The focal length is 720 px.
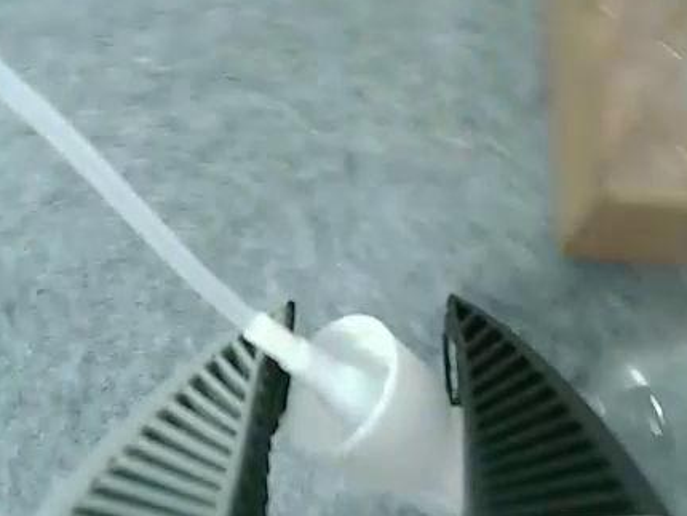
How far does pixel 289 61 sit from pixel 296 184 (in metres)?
0.060

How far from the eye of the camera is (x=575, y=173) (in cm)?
24.3

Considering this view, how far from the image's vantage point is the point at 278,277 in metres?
0.275

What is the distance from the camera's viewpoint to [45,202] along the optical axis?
29.3 centimetres

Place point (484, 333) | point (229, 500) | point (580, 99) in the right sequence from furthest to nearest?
point (580, 99), point (484, 333), point (229, 500)

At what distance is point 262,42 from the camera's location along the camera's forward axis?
1.041 feet

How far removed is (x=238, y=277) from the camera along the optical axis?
10.86 inches

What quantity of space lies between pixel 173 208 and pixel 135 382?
69 mm

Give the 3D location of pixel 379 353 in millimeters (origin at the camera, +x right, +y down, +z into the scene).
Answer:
(6, 17, 127)

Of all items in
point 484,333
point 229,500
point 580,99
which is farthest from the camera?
point 580,99

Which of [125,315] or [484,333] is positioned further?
[125,315]

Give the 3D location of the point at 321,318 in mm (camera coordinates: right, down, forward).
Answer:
(-8, 22, 267)

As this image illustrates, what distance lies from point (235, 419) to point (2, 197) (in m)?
0.228

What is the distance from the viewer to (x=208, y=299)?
26.4cm

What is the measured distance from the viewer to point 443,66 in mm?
309

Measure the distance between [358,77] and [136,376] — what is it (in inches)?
5.93

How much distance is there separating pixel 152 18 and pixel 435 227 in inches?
6.25

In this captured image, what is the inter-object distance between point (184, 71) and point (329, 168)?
79 mm

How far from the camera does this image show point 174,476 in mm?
94

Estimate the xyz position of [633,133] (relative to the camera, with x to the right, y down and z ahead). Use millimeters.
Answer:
(111, -48, 270)

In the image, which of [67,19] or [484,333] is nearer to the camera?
[484,333]

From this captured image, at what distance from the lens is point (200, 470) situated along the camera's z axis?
0.310 ft
